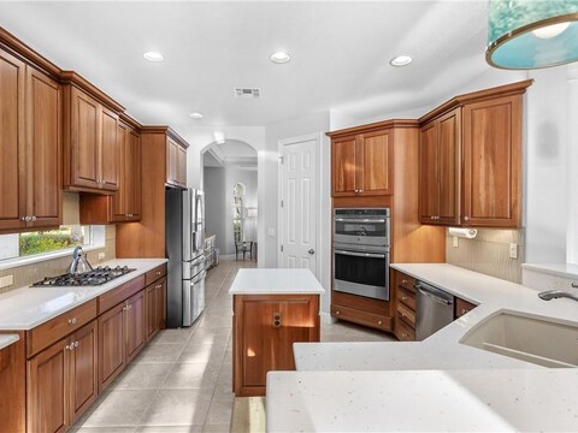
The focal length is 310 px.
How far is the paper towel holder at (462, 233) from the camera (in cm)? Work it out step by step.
Edges: (448, 232), (477, 233)
True span: about 29.7 cm
Span in pixels = sqrt((477 - 448)^2 + (233 - 232)^2) = 29 px
Depth = focal length * true span / span in pixels = 310 * 29.7 / 29 = 317.5 cm
